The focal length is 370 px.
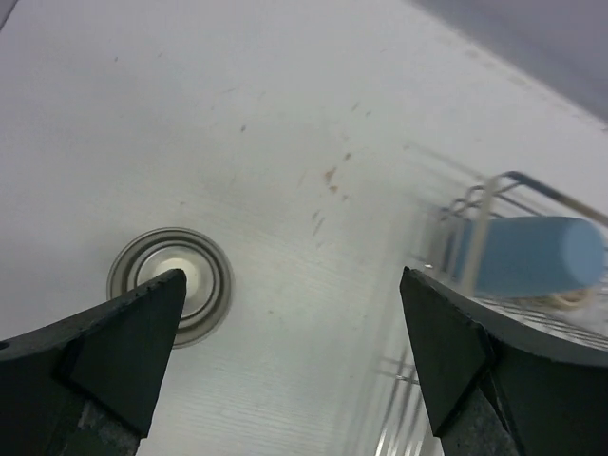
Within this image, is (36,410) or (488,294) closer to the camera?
(36,410)

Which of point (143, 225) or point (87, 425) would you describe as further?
point (143, 225)

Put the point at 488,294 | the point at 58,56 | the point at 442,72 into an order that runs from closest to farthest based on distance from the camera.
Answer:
the point at 58,56, the point at 488,294, the point at 442,72

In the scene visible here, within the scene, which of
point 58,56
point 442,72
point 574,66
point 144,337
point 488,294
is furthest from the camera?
point 574,66

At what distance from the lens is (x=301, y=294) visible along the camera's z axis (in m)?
0.34

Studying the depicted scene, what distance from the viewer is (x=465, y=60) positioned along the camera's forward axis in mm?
415

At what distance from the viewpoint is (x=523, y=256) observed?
30.1cm

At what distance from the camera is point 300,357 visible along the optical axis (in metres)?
0.34

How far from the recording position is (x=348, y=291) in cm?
35.4

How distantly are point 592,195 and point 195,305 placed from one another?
1.589 ft

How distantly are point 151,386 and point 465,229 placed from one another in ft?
1.17

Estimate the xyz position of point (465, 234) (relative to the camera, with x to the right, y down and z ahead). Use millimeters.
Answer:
(164, 4, 391)

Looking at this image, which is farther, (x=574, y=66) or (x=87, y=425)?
(x=574, y=66)

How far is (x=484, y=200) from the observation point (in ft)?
1.00

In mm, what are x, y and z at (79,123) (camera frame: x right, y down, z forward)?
(-187, -87, 297)

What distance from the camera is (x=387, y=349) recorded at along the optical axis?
362 millimetres

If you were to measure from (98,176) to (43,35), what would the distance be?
0.12 metres

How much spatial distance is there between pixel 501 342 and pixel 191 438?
0.31m

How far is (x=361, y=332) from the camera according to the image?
35.5 cm

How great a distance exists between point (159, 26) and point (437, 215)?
0.32 m

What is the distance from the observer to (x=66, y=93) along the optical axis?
297mm

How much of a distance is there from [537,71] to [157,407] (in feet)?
1.79

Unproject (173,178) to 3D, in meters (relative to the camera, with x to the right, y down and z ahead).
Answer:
(-0.117, -0.045, 0.315)
